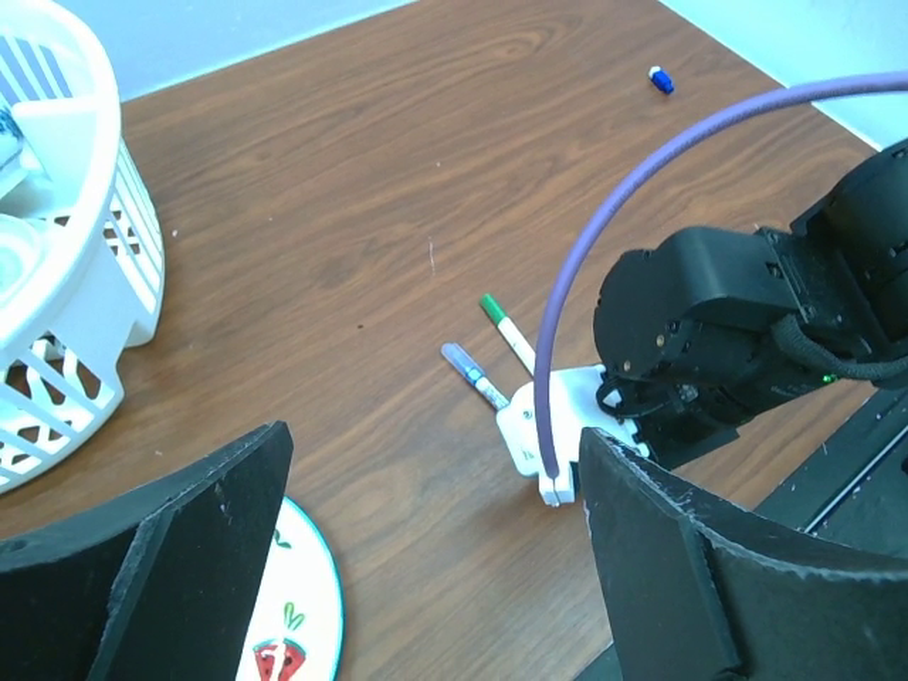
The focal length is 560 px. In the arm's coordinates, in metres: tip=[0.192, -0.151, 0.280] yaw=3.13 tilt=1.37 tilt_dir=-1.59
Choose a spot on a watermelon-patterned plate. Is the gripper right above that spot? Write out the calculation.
Watermelon-patterned plate: pixel (294, 639)
Spot straight below the gripper: (433, 578)
Error right in the image ≈ -0.088 m
Error up in the image ≈ -0.038 m
Image right, in the arm's axes = (cos(yaw), sin(yaw)) = (cos(3.13), sin(3.13)) = (-1.000, 0.012)
Image up, in the arm's axes = (-sin(yaw), cos(yaw)) = (-0.012, -1.000)
Move = error right × image right + error up × image up = -0.088 × (-1.000, 0.012) + (-0.038) × (-0.012, -1.000) = (0.088, 0.037) m
New position = tip + move = (0.192, -0.151) + (0.088, 0.037) = (0.280, -0.114) m
Distance to move = √(0.088² + 0.037²) = 0.095 m
Lined up (within 0.02 m)? 0.095 ≥ 0.02, so no
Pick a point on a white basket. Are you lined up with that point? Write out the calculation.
White basket: pixel (80, 233)
Spot straight below the gripper: (433, 578)
Error right in the image ≈ -0.207 m
Error up in the image ≈ 0.163 m
Image right, in the arm's axes = (cos(yaw), sin(yaw)) = (cos(3.13), sin(3.13)) = (-1.000, 0.012)
Image up, in the arm's axes = (-sin(yaw), cos(yaw)) = (-0.012, -1.000)
Move = error right × image right + error up × image up = -0.207 × (-1.000, 0.012) + 0.163 × (-0.012, -1.000) = (0.205, -0.165) m
New position = tip + move = (0.192, -0.151) + (0.205, -0.165) = (0.397, -0.316) m
Distance to move = √(0.205² + (-0.165)²) = 0.263 m
Lined up (within 0.02 m)? 0.263 ≥ 0.02, so no
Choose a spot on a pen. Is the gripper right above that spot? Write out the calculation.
Pen: pixel (464, 365)
Spot straight below the gripper: (433, 578)
Error right in the image ≈ 0.022 m
Error up in the image ≈ 0.161 m
Image right, in the arm's axes = (cos(yaw), sin(yaw)) = (cos(3.13), sin(3.13)) = (-1.000, 0.012)
Image up, in the arm's axes = (-sin(yaw), cos(yaw)) = (-0.012, -1.000)
Move = error right × image right + error up × image up = 0.022 × (-1.000, 0.012) + 0.161 × (-0.012, -1.000) = (-0.024, -0.161) m
New position = tip + move = (0.192, -0.151) + (-0.024, -0.161) = (0.168, -0.312) m
Distance to move = √((-0.024)² + (-0.161)²) = 0.163 m
Lined up (within 0.02 m)? 0.163 ≥ 0.02, so no
